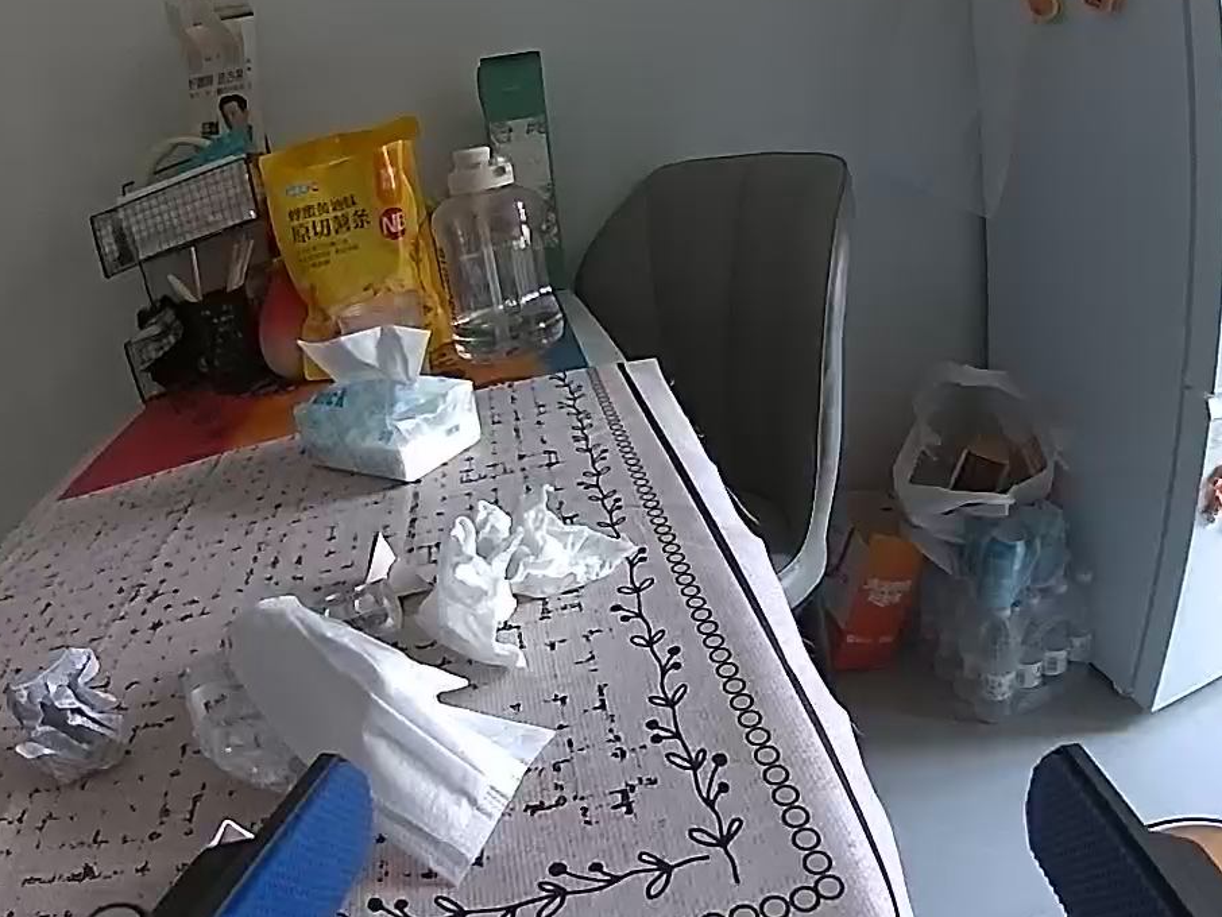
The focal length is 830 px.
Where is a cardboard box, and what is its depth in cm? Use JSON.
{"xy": [871, 575], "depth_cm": 137.7}
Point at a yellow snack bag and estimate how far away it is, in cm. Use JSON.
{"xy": [347, 211], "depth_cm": 84.5}
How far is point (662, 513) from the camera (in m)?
0.522
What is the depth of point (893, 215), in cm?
130.5
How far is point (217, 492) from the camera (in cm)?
65.2
